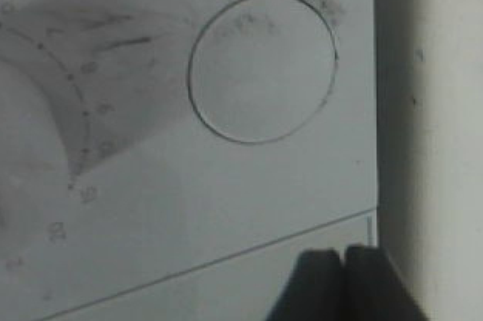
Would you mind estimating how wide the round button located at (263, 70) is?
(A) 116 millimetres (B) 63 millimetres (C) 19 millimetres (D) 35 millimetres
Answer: (D) 35 millimetres
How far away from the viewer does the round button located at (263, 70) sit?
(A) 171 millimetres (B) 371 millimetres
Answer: (A) 171 millimetres
